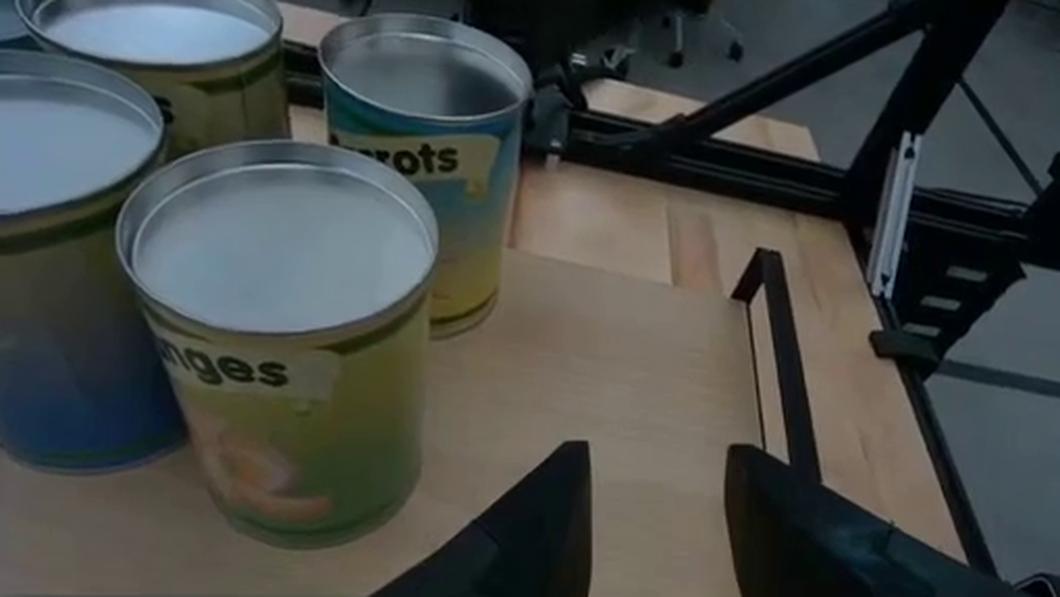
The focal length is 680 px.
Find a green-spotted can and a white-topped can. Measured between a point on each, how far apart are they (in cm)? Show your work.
Green-spotted can: pixel (427, 84), depth ≈ 23.3 cm
White-topped can: pixel (279, 231), depth ≈ 15.8 cm
Difference in the image plane ≈ 6.8 cm
Depth difference = 23.3 - 15.8 = 7.5 cm
Straight-line distance = √(difference in the image plane² + depth difference²) = √(6.8² + 7.5²) = 10.1 cm
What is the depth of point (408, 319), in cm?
16.0
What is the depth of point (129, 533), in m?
0.199
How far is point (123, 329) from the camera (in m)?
0.175
